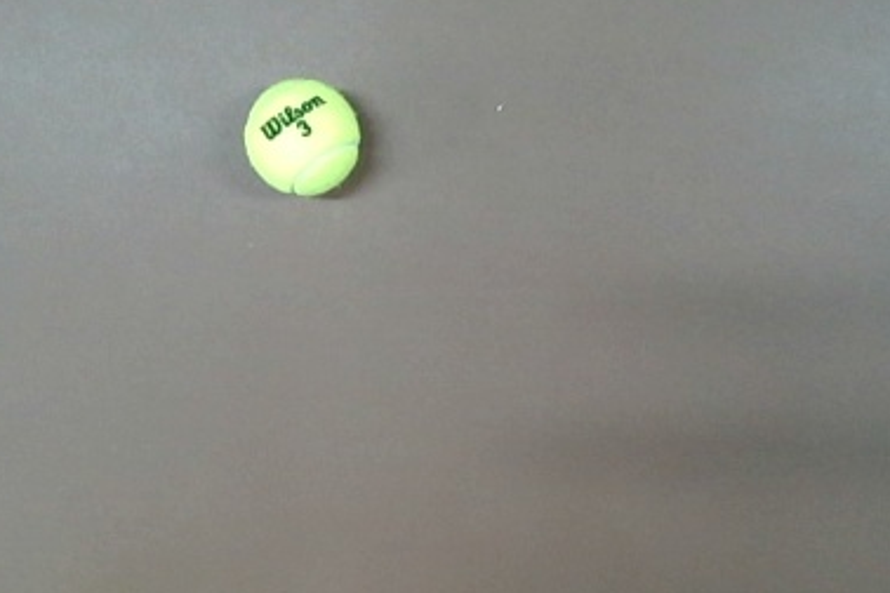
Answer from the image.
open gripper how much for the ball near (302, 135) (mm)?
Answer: About 66 mm
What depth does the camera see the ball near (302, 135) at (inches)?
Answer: About 20.6 in
